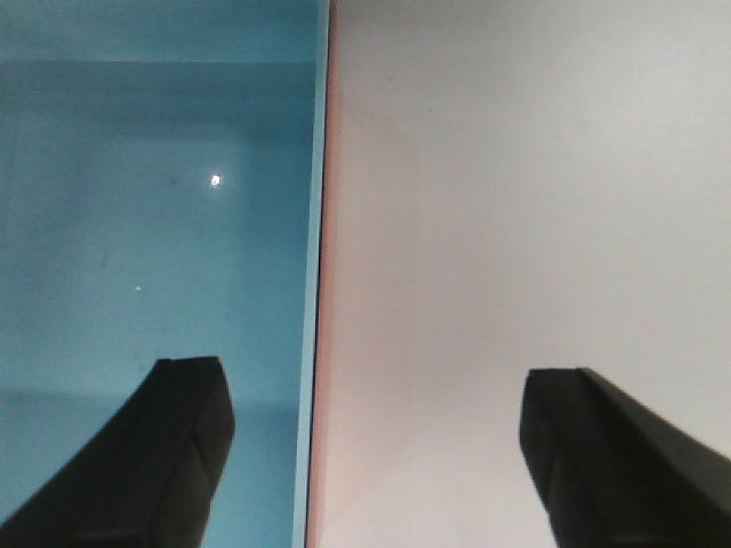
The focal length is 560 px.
Looking through the camera, the point at (118,280) is about 36.5 cm away.
As far as I can tell, the point at (468,396) is 35.5 cm from the camera.
The estimated distance from the point at (653,79) to the point at (514,214) is 13.0 cm.
